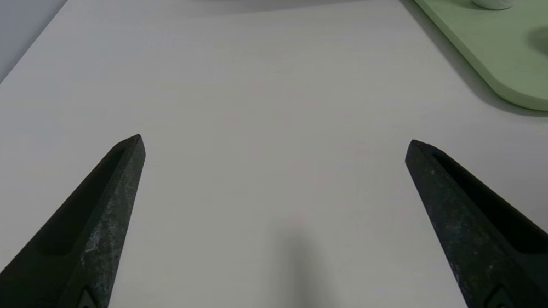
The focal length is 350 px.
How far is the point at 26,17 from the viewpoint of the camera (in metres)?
0.387

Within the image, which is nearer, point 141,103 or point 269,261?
point 269,261

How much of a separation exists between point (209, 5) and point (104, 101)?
0.201 meters

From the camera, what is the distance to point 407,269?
18.3 cm

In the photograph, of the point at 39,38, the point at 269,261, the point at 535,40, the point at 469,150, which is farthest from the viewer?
the point at 39,38

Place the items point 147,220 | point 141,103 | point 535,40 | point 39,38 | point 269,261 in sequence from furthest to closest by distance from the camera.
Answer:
point 39,38 > point 535,40 > point 141,103 > point 147,220 > point 269,261

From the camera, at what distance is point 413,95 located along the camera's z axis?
0.285m

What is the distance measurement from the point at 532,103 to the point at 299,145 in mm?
164

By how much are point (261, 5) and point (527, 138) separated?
0.304 metres

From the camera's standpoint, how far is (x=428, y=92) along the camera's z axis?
0.286 meters

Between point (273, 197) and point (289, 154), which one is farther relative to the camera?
point (289, 154)

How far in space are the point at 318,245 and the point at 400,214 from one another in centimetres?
5.2

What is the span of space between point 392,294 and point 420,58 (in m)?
0.222

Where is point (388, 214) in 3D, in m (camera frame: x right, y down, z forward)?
(0.065, 0.035, 0.207)

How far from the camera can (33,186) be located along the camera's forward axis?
0.761 ft

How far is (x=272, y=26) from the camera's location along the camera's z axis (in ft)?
1.257

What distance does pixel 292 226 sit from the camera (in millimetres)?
203

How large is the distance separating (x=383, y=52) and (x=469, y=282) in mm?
275

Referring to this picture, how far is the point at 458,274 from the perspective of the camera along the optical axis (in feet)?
0.319

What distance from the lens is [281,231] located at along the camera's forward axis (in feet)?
0.662

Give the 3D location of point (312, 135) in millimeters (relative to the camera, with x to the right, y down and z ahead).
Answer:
(27, -13, 257)

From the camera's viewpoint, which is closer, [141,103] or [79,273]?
[79,273]

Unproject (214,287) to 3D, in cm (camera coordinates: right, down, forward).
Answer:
(-3.1, 6.9, 17.8)
